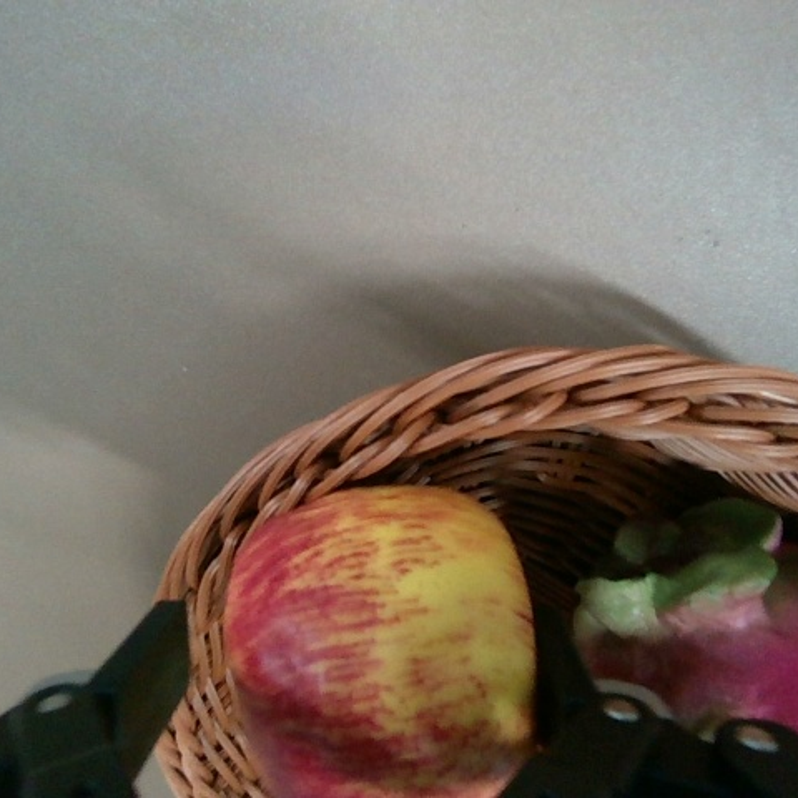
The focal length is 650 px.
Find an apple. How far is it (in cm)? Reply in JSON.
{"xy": [379, 649], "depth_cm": 10.7}
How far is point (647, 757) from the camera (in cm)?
9.9
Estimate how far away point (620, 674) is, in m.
0.147
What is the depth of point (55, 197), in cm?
19.7
